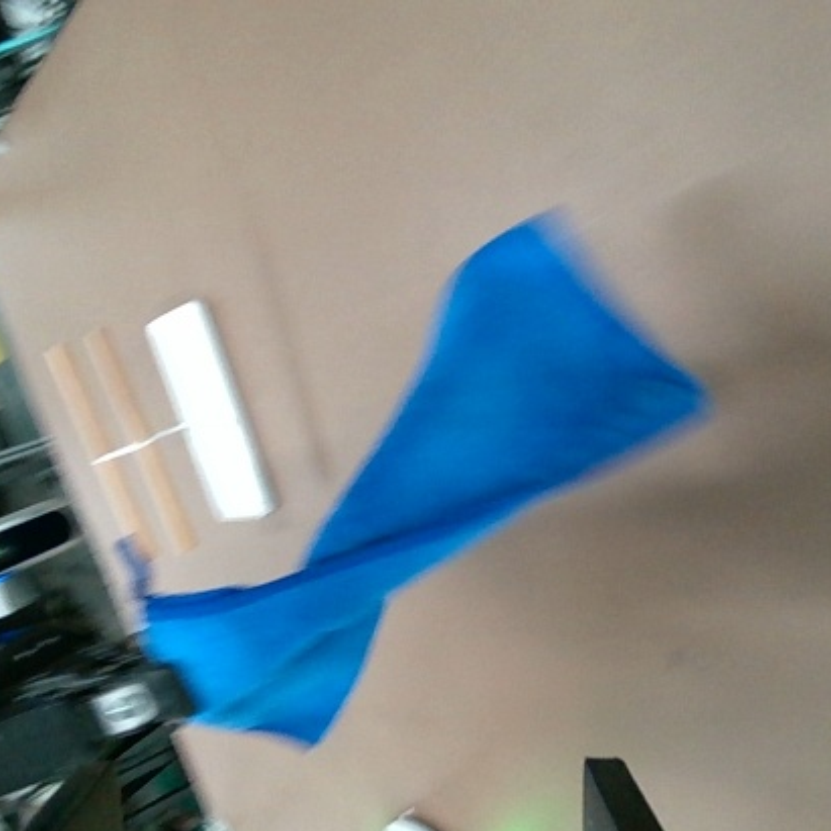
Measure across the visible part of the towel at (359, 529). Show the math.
Real size ≈ 27.1 cm
Edges: (184, 681), (613, 309)
Apparent size = √((613 − 184)² + (681 − 309)²) = 568 px
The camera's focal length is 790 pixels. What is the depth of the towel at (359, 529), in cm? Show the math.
Depth = focal length × real size / apparent size = 790 × 27.1 / 568 = 37.7 cm
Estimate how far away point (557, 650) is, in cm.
63.9
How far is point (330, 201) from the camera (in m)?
0.638
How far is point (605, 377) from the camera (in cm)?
37.5
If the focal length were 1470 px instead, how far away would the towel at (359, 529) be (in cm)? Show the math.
Depth = focal length × real size / apparent size = 1470 × 27.1 / 568 = 70.1 cm
